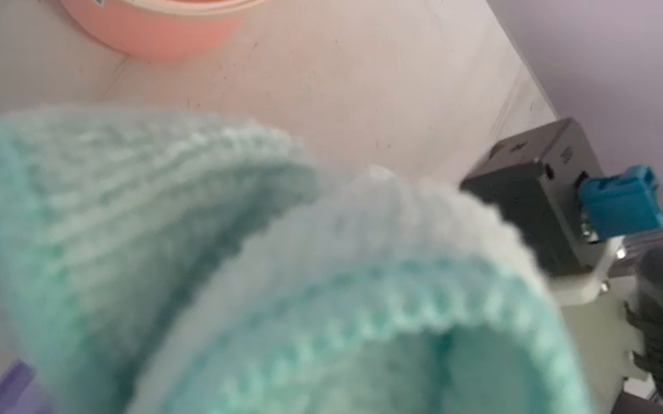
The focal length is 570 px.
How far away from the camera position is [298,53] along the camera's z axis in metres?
0.546

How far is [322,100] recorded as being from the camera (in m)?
0.541

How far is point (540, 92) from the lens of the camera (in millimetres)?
703

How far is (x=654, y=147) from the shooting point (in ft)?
2.389

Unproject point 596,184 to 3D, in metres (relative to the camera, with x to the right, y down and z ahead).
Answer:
(0.073, -0.006, 0.156)

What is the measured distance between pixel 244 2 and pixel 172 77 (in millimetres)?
106

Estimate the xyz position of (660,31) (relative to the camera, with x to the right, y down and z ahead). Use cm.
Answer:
(39.8, -20.0, 67.3)

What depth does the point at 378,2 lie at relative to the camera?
0.621m

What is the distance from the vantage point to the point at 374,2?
0.619m

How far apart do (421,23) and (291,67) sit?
7.62 inches

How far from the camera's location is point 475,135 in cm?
62.2

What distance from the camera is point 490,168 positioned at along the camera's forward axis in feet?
0.525

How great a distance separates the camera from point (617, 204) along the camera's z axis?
153 millimetres

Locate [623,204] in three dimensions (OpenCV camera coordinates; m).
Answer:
(0.079, -0.001, 0.153)
